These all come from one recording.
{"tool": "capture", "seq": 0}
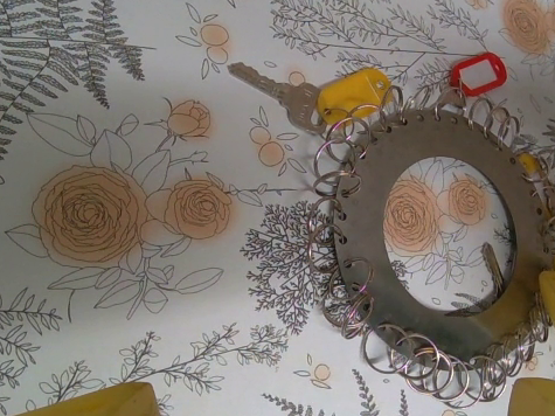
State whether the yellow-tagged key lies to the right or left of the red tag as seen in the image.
Left
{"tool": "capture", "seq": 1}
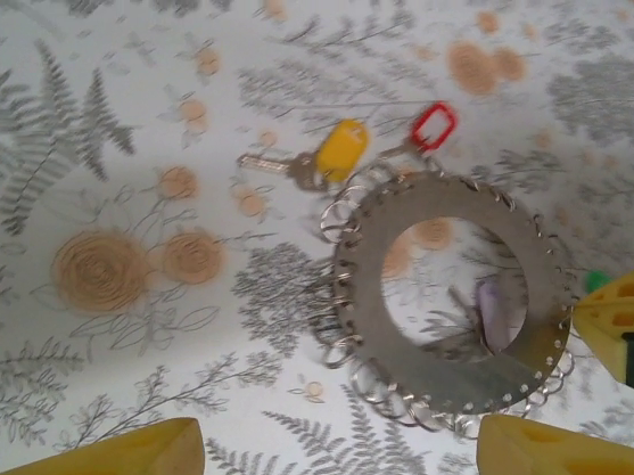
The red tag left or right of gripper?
Right
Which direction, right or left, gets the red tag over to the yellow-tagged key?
Left
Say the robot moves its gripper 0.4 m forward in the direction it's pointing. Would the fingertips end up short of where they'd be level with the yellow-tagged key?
Nope
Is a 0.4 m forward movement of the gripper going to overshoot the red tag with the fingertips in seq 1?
Yep
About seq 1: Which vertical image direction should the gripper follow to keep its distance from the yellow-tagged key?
Down
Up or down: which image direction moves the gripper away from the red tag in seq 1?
Down
